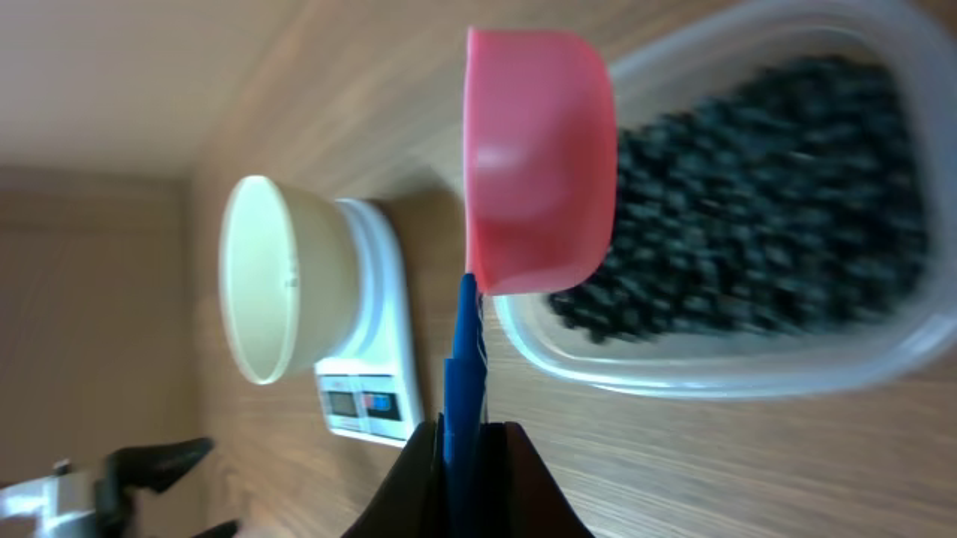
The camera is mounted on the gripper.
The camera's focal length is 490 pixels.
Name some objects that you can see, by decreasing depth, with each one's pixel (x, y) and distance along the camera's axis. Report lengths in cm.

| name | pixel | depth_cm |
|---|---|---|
| white digital scale | [367, 386] | 42.4 |
| white cup | [290, 277] | 33.1 |
| clear plastic container | [714, 56] | 15.9 |

